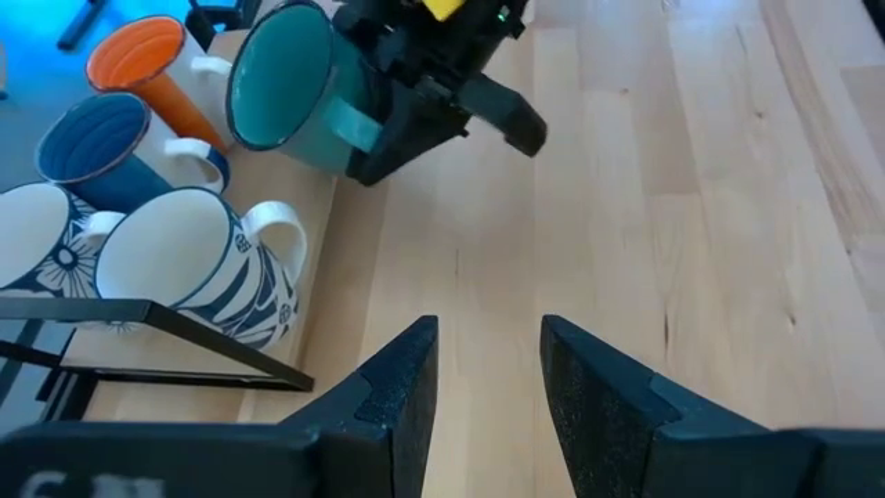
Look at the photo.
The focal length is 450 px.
Operator: Would shifting the teal mug near <302, 90> to the left, in the camera's view, reduce its clearance from the white flowered mug near <47, 248>?
Robot: yes
Operator: A guess about which side of the white flowered mug near <47, 248> the teal mug near <302, 90> is on turned out correct. Which side was guessed, left or right?
Robot: right
Operator: If fog creeps into the image from the bottom edge, which of the white flowered mug near <47, 248> or the teal mug near <302, 90> is swallowed first?
Robot: the white flowered mug
